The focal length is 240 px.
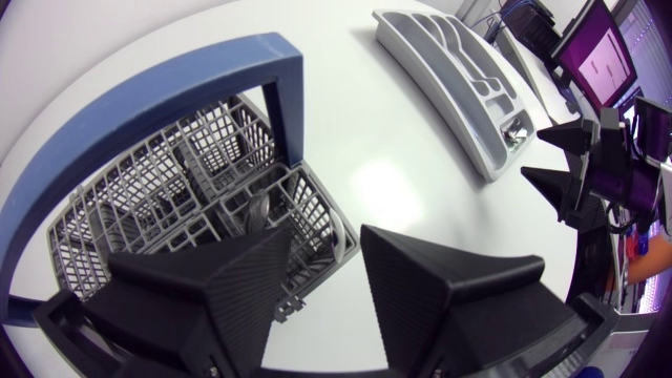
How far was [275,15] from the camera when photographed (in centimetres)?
39.1

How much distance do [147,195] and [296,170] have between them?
0.335 ft

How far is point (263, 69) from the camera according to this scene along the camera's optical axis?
0.205ft

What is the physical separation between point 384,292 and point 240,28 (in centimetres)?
45.2

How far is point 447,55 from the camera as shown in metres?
0.357

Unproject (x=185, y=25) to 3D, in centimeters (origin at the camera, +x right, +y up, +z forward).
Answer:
(-28.0, 29.0, 34.7)

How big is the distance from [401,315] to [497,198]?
0.365 meters

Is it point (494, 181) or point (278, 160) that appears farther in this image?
point (494, 181)

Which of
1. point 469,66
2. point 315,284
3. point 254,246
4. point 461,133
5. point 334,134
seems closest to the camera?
point 254,246

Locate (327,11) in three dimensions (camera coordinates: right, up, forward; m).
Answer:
(0.002, 0.342, 0.425)

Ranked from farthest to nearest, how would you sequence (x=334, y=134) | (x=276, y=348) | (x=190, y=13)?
(x=190, y=13) → (x=334, y=134) → (x=276, y=348)

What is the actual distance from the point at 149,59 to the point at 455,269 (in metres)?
0.484

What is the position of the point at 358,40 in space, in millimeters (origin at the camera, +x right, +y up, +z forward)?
(61, 246, 397)

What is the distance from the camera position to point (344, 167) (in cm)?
28.8

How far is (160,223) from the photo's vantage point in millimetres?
117

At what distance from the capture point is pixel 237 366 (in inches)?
1.95

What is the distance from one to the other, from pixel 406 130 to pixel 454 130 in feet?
0.293

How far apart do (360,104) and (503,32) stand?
107.5 centimetres

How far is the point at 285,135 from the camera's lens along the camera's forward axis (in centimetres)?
10.8

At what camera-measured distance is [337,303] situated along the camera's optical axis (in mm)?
225

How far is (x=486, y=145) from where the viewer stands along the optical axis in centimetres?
35.1

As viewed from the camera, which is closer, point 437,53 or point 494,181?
point 494,181

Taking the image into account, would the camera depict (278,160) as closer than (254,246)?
No
